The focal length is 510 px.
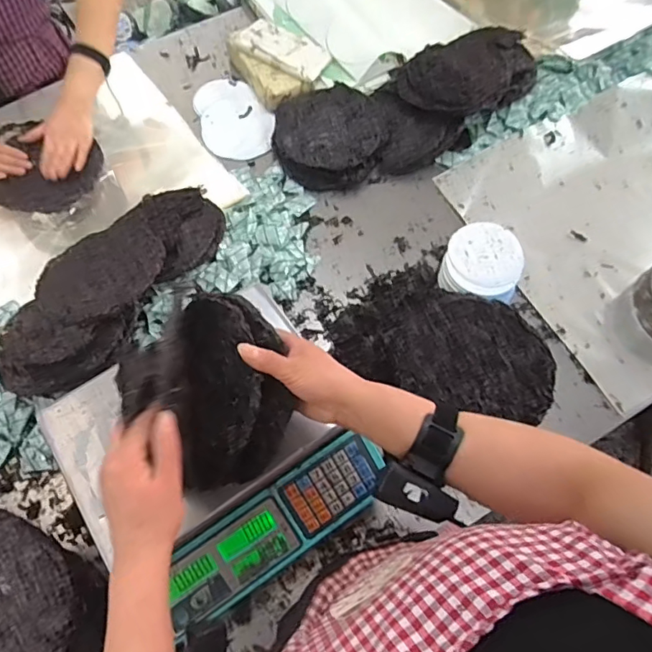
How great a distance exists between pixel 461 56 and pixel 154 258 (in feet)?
2.34

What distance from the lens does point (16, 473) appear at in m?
0.73

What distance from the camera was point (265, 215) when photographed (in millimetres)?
900

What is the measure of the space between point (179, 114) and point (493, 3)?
851 millimetres

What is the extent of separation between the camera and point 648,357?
854mm

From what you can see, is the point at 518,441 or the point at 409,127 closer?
the point at 518,441

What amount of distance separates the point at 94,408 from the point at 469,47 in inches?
37.62

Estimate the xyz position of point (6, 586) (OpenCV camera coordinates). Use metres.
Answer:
(-0.328, 0.267, 0.514)

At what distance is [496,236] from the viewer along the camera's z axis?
2.859 ft

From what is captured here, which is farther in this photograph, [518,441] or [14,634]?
[14,634]

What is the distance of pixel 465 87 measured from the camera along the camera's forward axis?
966 mm

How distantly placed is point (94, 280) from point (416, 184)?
598 millimetres

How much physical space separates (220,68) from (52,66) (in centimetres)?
34.9

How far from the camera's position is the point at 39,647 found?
0.49 metres

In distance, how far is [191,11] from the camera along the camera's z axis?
1.94 m

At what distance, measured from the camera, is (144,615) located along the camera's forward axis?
0.38m

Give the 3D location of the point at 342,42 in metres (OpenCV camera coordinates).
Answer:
(0.033, -0.580, 1.044)

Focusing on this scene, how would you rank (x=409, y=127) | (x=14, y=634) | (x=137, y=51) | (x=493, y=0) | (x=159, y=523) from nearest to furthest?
(x=159, y=523)
(x=14, y=634)
(x=409, y=127)
(x=137, y=51)
(x=493, y=0)

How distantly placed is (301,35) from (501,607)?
1108mm

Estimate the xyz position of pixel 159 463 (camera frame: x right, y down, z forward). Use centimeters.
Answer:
(-13.7, 11.2, 41.4)

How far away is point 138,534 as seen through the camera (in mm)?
389

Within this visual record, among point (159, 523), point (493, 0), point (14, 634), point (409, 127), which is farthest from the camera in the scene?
point (493, 0)
